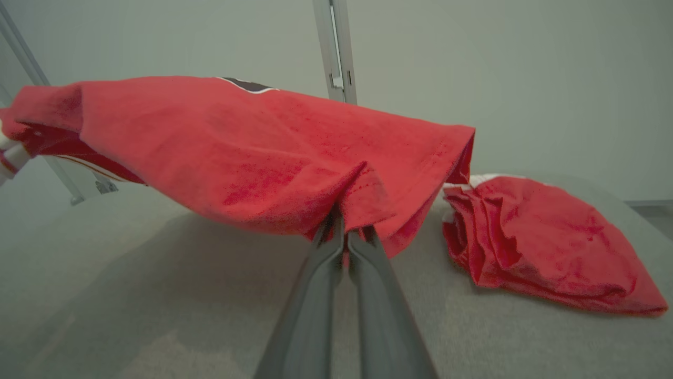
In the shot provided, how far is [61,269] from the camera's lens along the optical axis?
13.67 inches

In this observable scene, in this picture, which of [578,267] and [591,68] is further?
[591,68]

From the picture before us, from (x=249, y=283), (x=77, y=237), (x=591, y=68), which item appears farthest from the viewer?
(x=591, y=68)

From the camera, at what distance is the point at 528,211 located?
0.257m

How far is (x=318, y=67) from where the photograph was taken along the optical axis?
25.01 inches

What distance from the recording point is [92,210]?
1.649ft

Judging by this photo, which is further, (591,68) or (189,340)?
(591,68)

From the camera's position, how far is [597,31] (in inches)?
19.74

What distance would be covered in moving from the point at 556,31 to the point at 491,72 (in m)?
0.141

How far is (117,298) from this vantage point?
11.18 inches

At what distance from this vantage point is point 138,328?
0.249 meters

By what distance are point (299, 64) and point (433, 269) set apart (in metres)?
0.576

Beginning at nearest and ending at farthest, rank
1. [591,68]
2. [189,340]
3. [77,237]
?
[189,340]
[77,237]
[591,68]

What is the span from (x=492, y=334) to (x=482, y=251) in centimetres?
6.5

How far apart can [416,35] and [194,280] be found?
2.061 ft

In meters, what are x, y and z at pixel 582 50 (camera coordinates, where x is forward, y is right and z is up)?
(0.525, 0.533, 0.298)

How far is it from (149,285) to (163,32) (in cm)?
66.8

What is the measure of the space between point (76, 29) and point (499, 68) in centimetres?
111.8

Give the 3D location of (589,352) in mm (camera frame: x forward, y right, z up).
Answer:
(176, 186, -120)

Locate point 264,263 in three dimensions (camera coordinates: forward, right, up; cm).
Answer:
(29.4, -8.1, -8.5)

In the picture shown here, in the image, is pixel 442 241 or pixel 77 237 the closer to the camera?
pixel 442 241

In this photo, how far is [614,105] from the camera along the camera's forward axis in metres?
0.567

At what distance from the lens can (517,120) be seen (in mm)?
627
